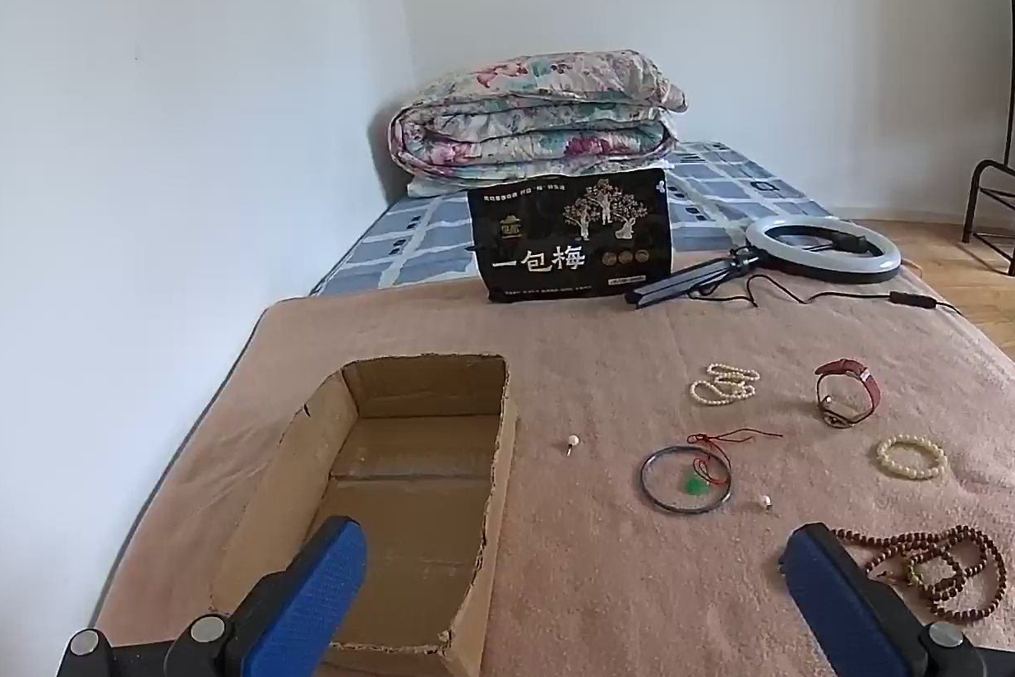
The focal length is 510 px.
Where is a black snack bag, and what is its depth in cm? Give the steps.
Position in the image: (548, 237)
Edges: (474, 245), (669, 226)
Size in pixels = sqrt((669 - 474)^2 + (245 - 226)^2) = 196 px
Real size ≈ 23.7 cm
Depth = focal length * real size / size in pixels = 510 * 23.7 / 196 = 61.7 cm
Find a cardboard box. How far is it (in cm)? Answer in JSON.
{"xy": [402, 444], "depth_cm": 42.4}
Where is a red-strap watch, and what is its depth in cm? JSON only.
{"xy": [845, 367], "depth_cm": 38.5}
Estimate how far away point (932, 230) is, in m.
1.675
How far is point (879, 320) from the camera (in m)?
0.538
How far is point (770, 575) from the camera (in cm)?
29.6
